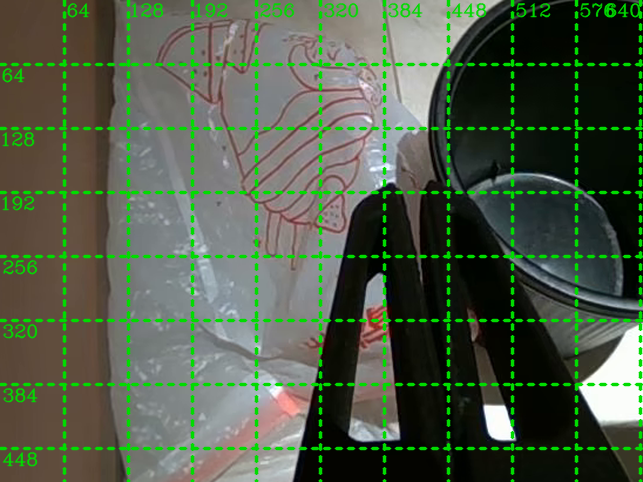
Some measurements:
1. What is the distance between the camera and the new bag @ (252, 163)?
0.649 m
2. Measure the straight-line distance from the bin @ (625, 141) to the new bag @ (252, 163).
0.330 m
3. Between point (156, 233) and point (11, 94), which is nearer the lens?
point (11, 94)
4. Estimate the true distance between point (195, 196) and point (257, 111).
0.092 m
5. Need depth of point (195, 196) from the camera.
0.669 m
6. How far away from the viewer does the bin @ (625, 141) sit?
0.670 m
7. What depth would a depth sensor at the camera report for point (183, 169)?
0.676 m
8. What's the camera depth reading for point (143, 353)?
0.610 m
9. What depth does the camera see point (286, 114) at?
0.627 m
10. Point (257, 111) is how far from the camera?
0.644 m
